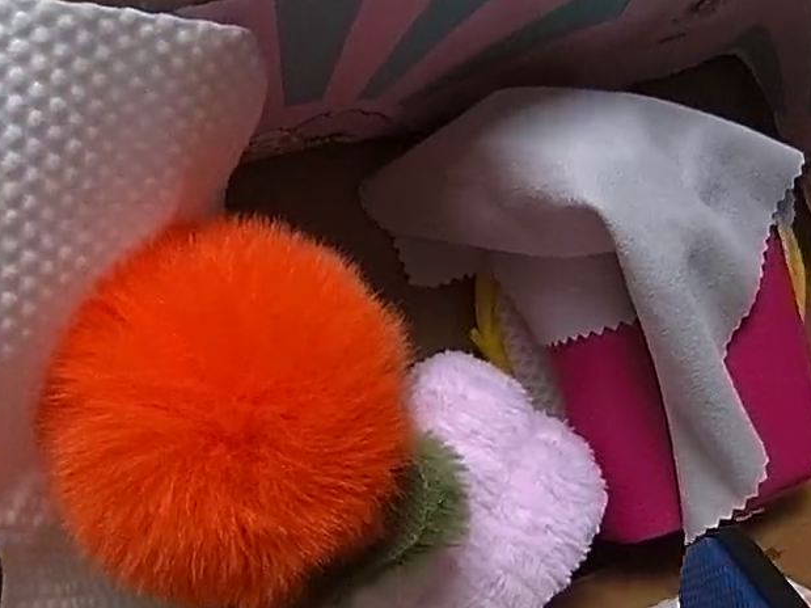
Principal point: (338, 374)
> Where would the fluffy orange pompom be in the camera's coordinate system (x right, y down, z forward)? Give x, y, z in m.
(-0.020, 0.020, 0.130)
